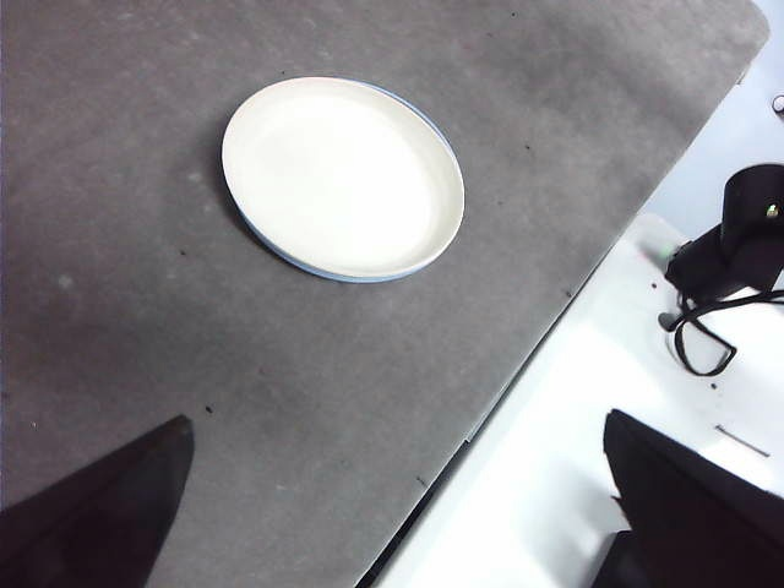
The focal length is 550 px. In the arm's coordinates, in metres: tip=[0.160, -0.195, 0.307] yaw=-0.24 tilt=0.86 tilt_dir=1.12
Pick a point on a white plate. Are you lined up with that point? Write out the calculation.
White plate: pixel (344, 179)
Going straight down, the gripper lands at: (305, 534)
Error right in the picture ≈ 0.012 m
Error up in the picture ≈ 0.282 m
Picture right, in the arm's axes = (cos(yaw), sin(yaw)) = (cos(-0.24), sin(-0.24)) = (0.971, -0.238)
Picture up, in the arm's axes = (-sin(yaw), cos(yaw)) = (0.238, 0.971)
Move = error right · picture right + error up · picture up = 0.012 · (0.971, -0.238) + 0.282 · (0.238, 0.971) = (0.079, 0.271) m
Goal = tip + move = (0.160, -0.195) + (0.079, 0.271) = (0.239, 0.076) m
Distance to move = √(0.079² + 0.271²) = 0.282 m
Lined up (within 0.02 m)? 0.282 ≥ 0.02, so no
